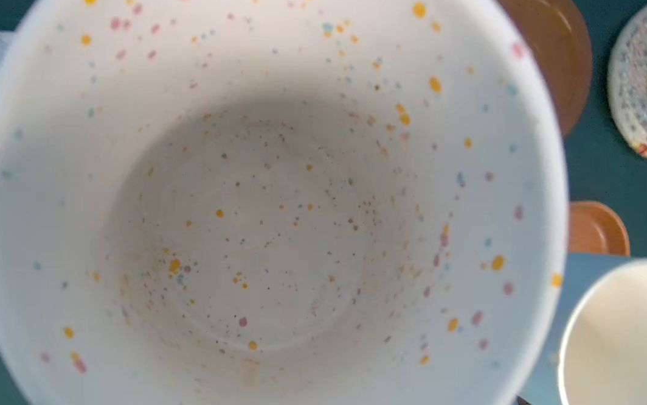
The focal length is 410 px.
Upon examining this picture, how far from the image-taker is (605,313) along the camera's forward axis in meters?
0.233

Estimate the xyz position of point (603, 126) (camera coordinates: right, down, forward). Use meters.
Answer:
(0.191, -0.047, 0.318)

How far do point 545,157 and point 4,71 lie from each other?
0.259 feet

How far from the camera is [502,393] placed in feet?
0.211

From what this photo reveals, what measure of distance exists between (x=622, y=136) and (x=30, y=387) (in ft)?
1.224

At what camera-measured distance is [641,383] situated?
215 mm

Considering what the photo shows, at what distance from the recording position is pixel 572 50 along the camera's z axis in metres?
0.297

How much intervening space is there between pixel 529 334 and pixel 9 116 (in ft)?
0.272

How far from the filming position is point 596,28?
31.4 cm

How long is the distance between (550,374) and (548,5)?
0.716ft

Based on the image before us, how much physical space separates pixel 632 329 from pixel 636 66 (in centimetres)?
17.9

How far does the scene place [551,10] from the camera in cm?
29.3

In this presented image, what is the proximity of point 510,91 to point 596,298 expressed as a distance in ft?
0.706

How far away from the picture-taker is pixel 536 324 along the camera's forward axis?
0.210ft

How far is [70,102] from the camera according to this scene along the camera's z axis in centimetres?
6.5

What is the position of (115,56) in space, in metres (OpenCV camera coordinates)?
(-0.036, -0.023, 0.068)

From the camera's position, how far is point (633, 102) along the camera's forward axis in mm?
316

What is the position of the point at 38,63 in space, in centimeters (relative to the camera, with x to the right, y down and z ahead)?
(-4.3, -1.9, 5.8)
